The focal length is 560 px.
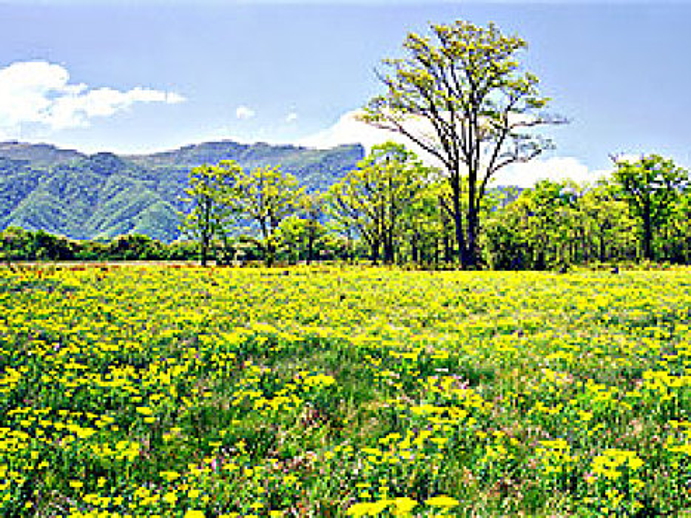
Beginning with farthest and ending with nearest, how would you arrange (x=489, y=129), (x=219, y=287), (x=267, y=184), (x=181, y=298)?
(x=267, y=184), (x=489, y=129), (x=219, y=287), (x=181, y=298)

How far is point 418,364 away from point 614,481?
12.5 feet

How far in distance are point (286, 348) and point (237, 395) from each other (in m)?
2.32

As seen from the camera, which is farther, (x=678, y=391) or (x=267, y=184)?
(x=267, y=184)

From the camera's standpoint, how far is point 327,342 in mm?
8868

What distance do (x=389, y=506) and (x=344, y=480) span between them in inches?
32.0

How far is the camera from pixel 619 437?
183 inches

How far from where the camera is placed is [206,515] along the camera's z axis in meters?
3.98

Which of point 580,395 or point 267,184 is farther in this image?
point 267,184

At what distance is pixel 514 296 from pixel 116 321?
9.65 meters

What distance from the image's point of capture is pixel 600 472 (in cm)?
371

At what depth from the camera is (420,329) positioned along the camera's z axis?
10.6 metres

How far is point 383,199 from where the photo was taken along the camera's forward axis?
236ft

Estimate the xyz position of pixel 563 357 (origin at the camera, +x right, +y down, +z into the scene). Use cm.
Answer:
(309, 138, 748)

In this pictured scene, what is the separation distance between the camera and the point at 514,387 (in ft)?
20.7

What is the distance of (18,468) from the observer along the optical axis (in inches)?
190

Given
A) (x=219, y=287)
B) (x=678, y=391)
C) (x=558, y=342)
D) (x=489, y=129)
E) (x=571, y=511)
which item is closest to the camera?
(x=571, y=511)

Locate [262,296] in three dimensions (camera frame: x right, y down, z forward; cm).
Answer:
(-203, 101, 1591)

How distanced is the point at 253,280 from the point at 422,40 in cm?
1941

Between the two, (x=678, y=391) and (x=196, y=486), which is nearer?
(x=196, y=486)

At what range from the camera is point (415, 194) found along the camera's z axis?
70173 millimetres

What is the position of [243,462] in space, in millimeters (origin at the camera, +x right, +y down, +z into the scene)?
(-728, 1571, 4592)

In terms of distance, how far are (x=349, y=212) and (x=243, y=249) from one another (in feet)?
52.1
